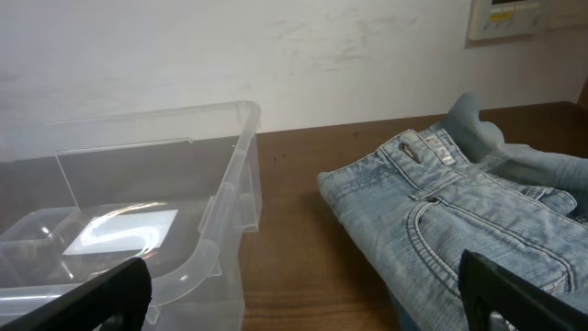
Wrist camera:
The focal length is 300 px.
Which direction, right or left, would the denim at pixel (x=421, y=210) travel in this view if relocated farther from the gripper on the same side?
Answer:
right
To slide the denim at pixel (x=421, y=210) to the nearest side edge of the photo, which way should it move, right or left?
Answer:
right
